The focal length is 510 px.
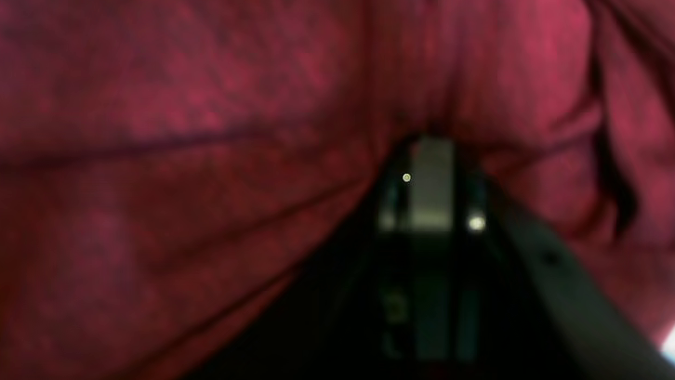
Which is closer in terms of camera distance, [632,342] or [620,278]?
[632,342]

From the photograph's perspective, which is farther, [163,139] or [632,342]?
[163,139]

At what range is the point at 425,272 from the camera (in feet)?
0.31

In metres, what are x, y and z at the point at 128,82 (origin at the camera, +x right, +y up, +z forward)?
(-0.044, 0.023, 0.122)

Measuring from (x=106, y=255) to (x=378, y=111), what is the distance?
0.216ft

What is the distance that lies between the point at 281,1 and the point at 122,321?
78mm

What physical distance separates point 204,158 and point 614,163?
9.3 centimetres

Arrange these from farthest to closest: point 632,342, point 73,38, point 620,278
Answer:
point 73,38 > point 620,278 > point 632,342

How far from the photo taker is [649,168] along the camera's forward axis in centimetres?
10.6

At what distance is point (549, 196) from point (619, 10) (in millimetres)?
51

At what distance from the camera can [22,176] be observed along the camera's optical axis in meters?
0.12

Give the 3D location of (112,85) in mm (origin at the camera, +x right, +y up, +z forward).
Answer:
(-47, 22, 122)

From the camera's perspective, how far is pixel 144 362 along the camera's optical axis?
11.6 cm

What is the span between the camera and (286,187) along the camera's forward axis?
118 millimetres

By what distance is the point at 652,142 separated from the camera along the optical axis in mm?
107

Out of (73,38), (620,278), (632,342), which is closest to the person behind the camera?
(632,342)

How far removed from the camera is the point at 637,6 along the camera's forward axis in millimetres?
116

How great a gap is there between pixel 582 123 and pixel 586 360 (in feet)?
0.23

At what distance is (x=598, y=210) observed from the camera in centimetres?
11.1

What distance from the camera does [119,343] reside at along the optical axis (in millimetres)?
116

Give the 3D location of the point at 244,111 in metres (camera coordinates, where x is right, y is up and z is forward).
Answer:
(-0.019, 0.017, 0.119)
